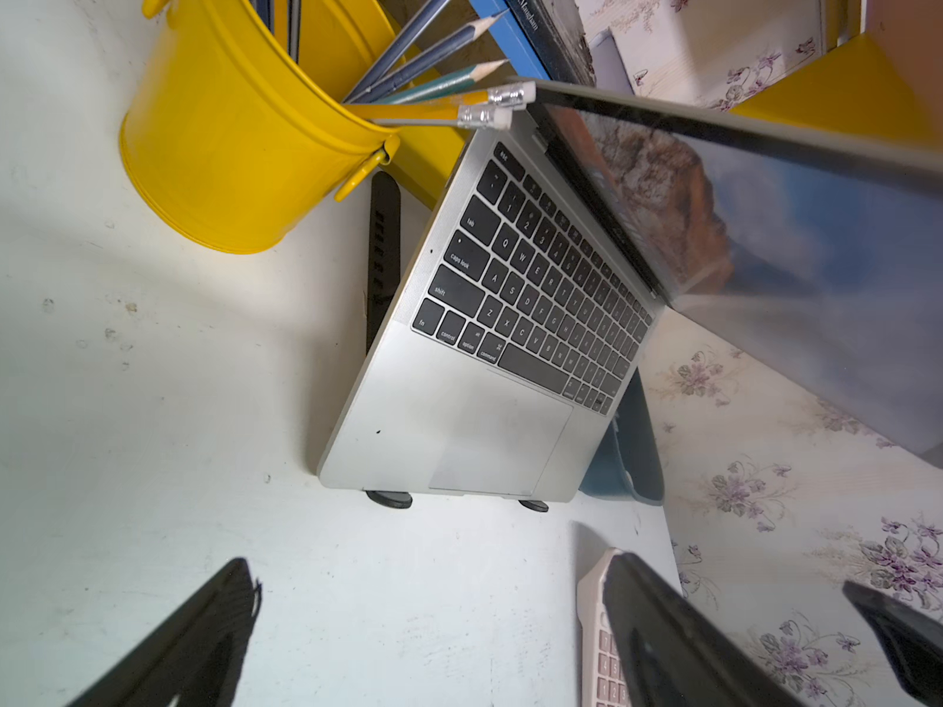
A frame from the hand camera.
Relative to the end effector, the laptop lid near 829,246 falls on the right.
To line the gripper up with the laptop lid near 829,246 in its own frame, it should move 12.7 centimetres to the right and 5.8 centimetres up.
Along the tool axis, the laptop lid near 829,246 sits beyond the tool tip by 6.5 centimetres.
